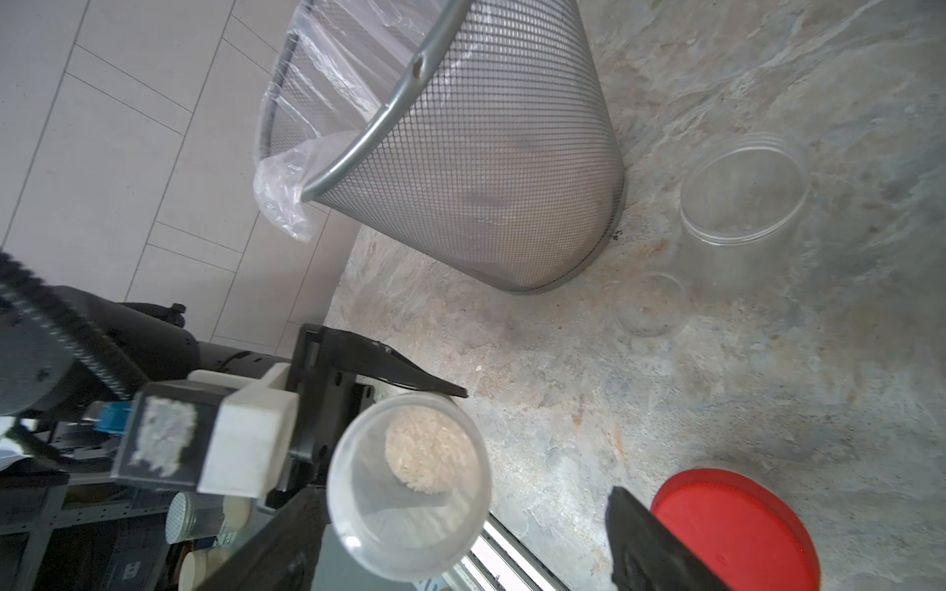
The camera is separated from the lid seen at 737,526 by 16.3 cm.
Horizontally, the lid seen at 737,526 is offset from the gripper to the right.
As shown by the wrist cam, the gripper reaches the lid seen at 737,526 in aim by moving down.
